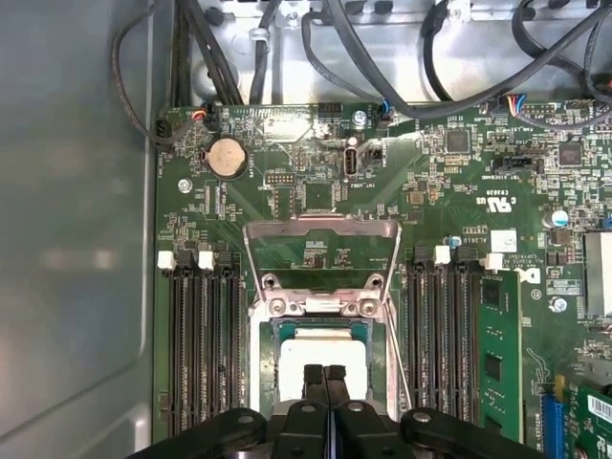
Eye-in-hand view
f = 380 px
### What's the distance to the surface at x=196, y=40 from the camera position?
8.7 inches

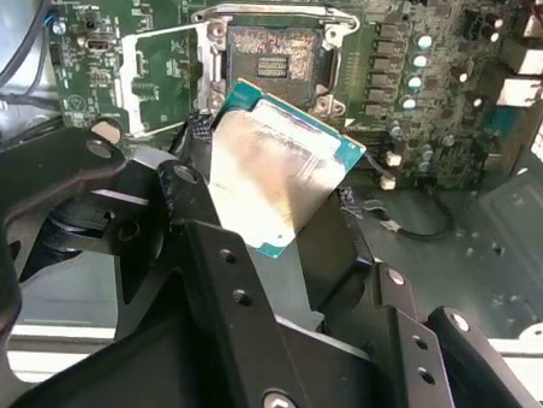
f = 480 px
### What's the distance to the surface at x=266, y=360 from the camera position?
2.7 inches

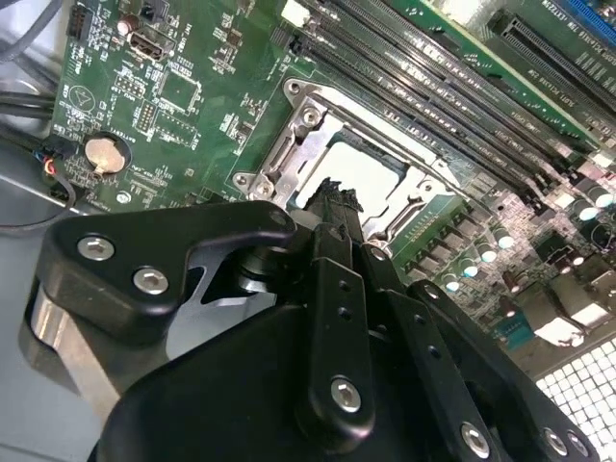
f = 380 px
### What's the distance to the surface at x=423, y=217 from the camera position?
8.2 inches

